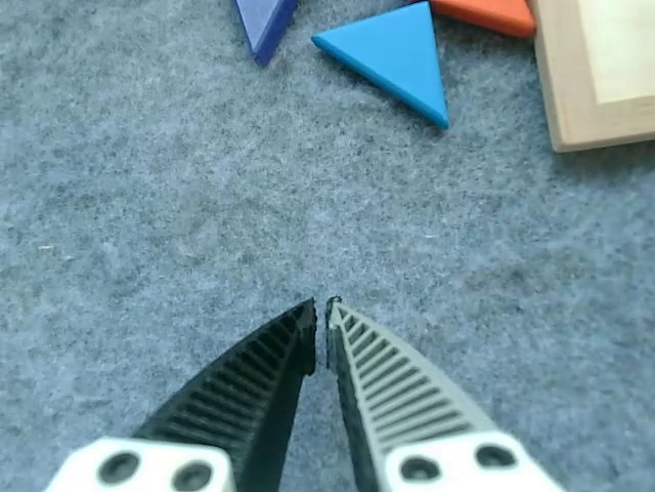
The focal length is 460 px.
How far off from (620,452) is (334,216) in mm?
94

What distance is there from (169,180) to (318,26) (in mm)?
63

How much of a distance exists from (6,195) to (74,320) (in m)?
0.05

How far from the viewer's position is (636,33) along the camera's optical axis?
4.64 inches

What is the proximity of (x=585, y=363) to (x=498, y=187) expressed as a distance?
0.05 metres

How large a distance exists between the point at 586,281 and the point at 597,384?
26mm

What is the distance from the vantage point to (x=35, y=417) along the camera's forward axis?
0.14 meters

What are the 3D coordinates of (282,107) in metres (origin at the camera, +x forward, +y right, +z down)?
(0.134, -0.013, -0.040)

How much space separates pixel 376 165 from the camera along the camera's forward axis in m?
0.13

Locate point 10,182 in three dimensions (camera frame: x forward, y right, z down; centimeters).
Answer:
(14.6, -10.0, -2.0)

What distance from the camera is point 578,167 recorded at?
0.12 metres

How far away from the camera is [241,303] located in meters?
0.13

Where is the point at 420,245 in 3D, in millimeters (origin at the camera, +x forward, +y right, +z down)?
(126, 25, 0)

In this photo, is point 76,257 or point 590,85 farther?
point 76,257

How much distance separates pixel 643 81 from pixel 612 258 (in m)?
0.05

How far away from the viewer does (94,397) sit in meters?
0.14

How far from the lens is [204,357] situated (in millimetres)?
133

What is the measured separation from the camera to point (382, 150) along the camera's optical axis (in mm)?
129

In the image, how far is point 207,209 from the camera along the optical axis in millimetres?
136

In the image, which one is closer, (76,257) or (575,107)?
(575,107)

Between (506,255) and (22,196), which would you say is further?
(22,196)
